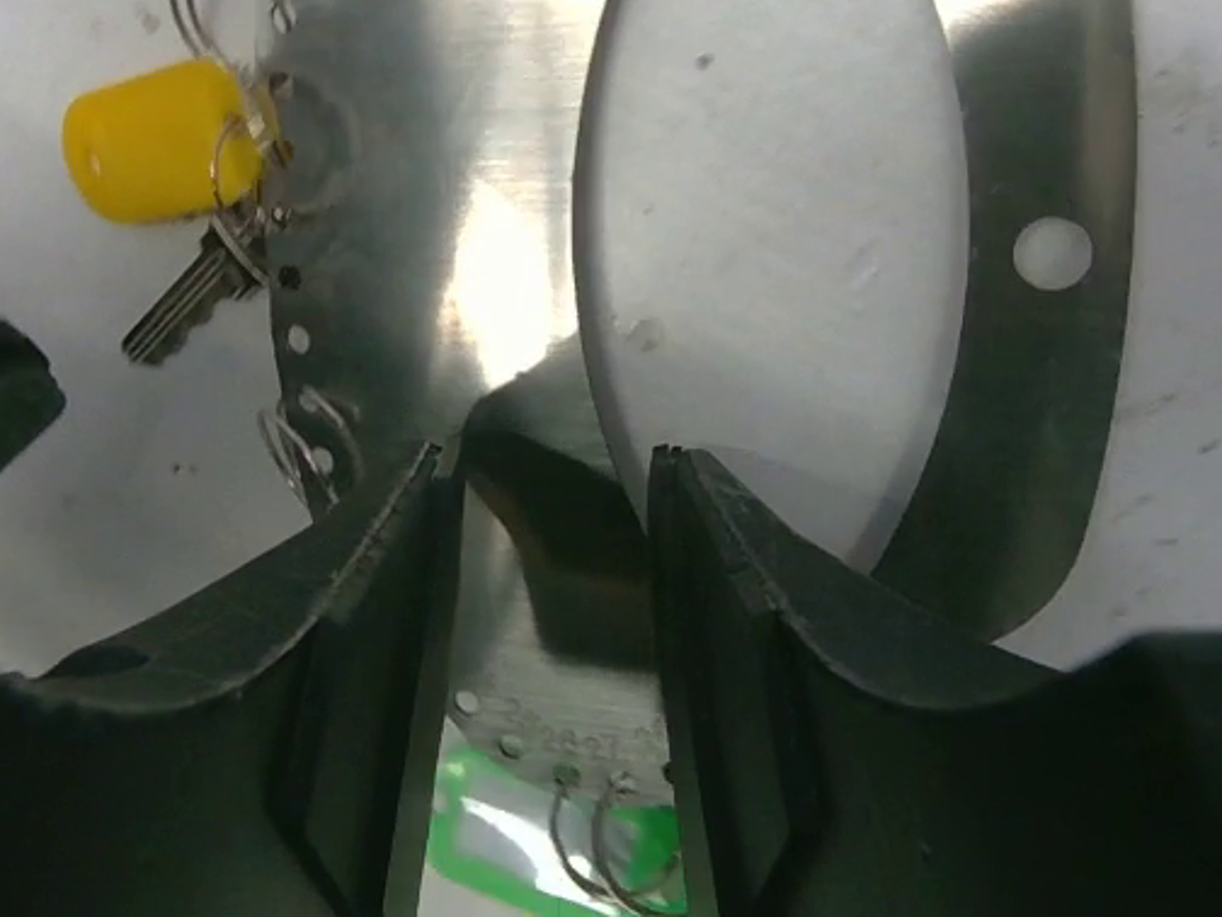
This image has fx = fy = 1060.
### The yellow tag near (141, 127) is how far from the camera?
around 17 cm

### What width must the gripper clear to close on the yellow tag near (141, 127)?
around 2 cm

